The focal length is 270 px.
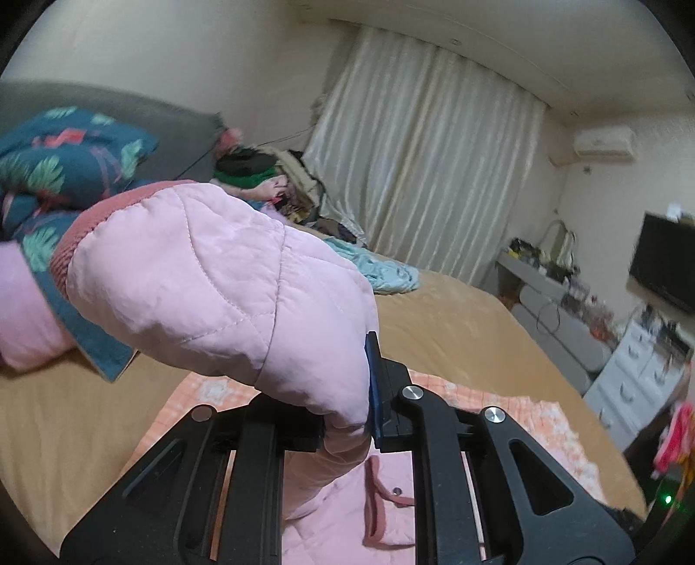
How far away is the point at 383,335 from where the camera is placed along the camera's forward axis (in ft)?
2.551

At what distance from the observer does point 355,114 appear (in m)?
2.251

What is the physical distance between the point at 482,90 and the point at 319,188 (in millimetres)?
2038

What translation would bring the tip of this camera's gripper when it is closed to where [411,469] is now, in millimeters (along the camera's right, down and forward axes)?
(94, 244, 177)

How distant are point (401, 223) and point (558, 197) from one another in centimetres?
191.7

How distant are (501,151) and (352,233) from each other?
180.5 cm

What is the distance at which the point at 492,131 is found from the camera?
85.32 inches

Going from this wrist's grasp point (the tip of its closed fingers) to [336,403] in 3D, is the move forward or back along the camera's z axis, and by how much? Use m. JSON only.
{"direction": "back", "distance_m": 0.063}

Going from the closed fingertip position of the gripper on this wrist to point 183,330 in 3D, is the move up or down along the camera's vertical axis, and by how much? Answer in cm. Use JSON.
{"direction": "up", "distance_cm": 2.2}

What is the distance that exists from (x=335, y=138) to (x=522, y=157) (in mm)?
1999

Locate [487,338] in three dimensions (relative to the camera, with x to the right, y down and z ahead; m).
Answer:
(0.573, 0.252, 0.964)

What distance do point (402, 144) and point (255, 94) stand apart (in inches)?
61.32

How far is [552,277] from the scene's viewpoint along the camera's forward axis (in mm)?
1944

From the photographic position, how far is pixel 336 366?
0.071 meters

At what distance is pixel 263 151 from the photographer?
1.880 metres

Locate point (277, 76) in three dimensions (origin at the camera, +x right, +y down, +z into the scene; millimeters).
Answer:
(-757, -2176, 2244)

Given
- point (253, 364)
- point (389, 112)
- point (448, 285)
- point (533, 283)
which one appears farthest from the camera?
point (389, 112)

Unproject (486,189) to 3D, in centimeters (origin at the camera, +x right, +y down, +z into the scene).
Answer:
(143.4, -89.6, 238.7)

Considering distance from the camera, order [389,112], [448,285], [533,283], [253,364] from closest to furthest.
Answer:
[253,364] < [448,285] < [533,283] < [389,112]

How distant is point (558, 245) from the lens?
2.267m

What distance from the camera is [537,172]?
2.287 meters

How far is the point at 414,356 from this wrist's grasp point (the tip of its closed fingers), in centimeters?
64.4

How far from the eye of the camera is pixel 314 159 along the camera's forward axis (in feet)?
7.818

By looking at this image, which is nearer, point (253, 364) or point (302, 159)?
point (253, 364)

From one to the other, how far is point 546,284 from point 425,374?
188.9cm

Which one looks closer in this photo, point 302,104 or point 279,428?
point 279,428

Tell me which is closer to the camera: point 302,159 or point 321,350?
point 321,350
